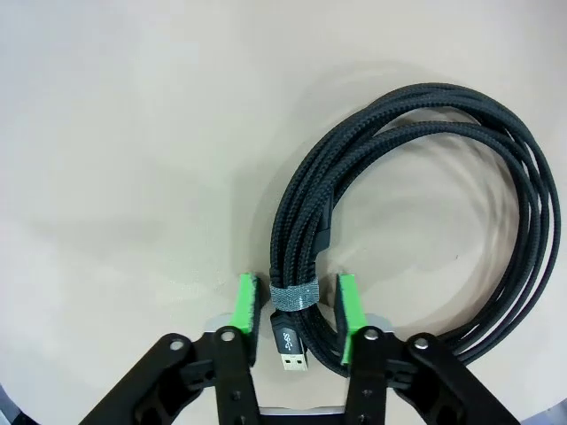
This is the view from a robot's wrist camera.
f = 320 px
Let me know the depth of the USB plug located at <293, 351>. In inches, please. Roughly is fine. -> 6
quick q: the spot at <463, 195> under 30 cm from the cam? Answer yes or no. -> yes
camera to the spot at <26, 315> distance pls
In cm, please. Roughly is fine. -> 17
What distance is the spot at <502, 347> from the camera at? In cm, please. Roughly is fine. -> 17
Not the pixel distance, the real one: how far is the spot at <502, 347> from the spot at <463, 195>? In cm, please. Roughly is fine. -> 12
